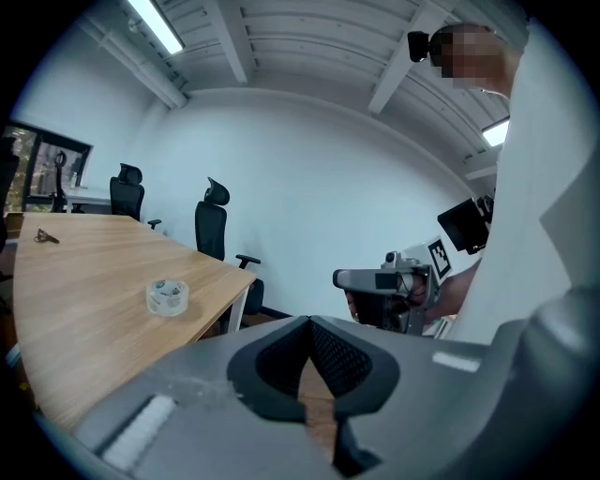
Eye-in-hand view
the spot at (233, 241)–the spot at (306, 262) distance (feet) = 2.7
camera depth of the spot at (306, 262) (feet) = 4.9
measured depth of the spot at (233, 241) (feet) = 4.8
